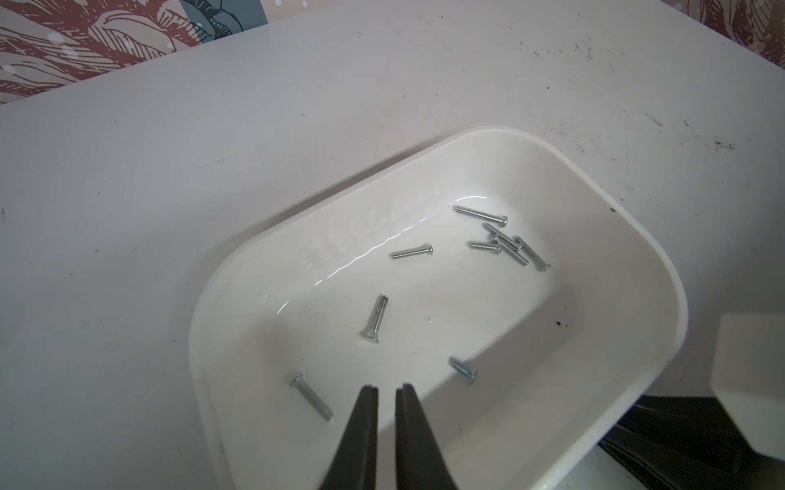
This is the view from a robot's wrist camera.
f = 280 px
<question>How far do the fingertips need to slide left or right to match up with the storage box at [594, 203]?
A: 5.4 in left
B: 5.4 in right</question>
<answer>B: 5.4 in right</answer>
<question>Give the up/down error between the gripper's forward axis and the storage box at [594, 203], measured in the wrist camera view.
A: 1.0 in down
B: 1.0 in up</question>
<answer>B: 1.0 in up</answer>
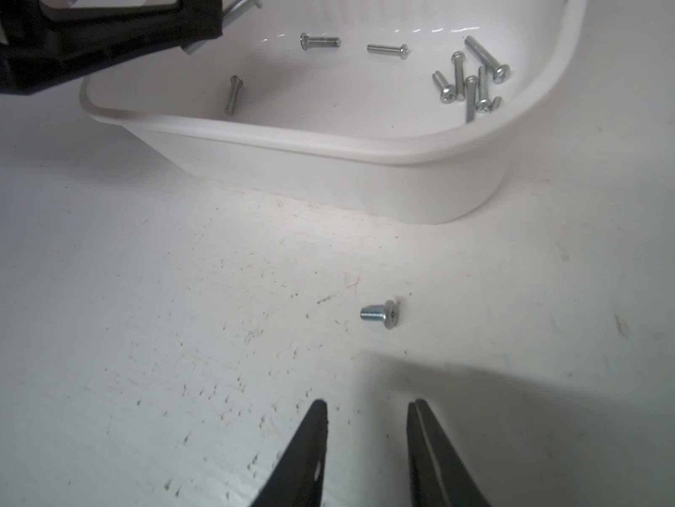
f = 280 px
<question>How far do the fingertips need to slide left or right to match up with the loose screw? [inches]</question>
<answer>0.3 in right</answer>
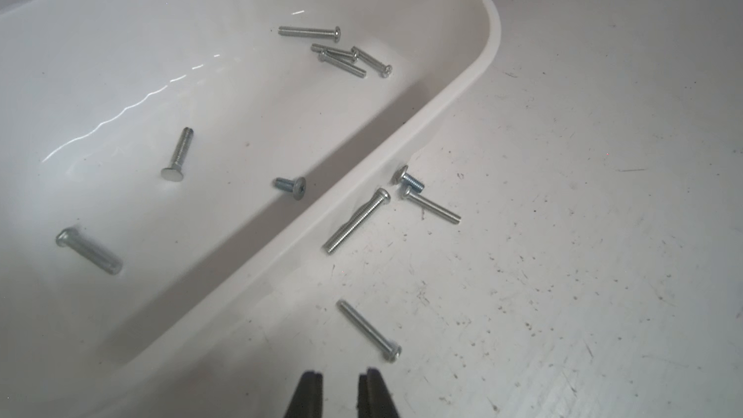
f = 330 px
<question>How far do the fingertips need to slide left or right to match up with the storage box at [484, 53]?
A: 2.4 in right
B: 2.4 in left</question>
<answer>A: 2.4 in right</answer>
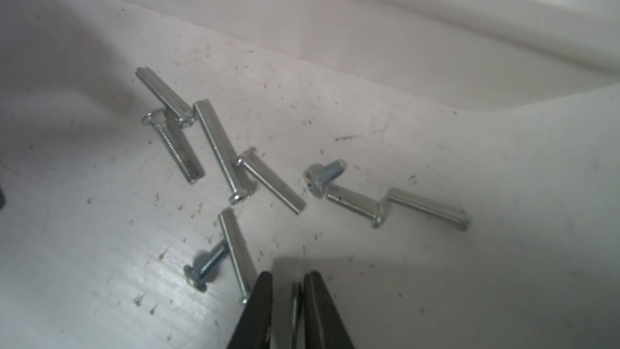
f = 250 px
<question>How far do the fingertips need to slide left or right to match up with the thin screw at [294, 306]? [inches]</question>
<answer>0.1 in right</answer>
